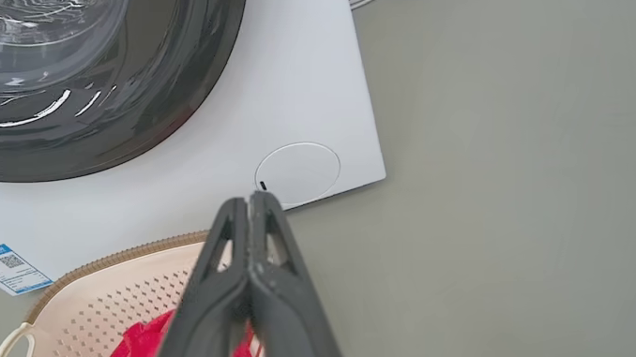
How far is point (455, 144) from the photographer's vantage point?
64.9cm

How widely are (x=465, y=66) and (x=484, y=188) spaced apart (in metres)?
0.231

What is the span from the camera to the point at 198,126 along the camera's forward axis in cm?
50.4

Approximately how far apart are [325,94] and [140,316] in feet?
1.116

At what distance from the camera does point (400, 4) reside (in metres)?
0.889

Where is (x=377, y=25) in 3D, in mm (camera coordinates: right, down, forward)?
(112, -285, 865)

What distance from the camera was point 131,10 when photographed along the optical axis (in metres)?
0.374

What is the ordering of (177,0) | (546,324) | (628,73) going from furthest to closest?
1. (628,73)
2. (546,324)
3. (177,0)

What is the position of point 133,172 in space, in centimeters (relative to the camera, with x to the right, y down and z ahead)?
(-22.3, -0.5, 53.7)

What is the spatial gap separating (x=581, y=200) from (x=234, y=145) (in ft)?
1.274

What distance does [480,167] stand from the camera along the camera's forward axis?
0.615 meters

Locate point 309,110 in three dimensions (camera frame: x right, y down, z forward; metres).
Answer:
(-0.010, -0.077, 0.525)

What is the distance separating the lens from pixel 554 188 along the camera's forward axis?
573mm

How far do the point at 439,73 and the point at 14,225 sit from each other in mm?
653

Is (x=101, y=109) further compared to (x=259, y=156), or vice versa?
(x=259, y=156)

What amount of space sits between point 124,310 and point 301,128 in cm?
30.0

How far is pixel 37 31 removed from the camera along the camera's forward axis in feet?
1.348

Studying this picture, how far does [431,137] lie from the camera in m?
0.667

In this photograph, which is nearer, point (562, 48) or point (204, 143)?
point (204, 143)

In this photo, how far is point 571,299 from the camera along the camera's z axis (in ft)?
1.629

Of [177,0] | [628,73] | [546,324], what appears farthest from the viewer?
[628,73]

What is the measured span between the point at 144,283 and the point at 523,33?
0.659m

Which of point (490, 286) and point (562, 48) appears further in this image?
point (562, 48)
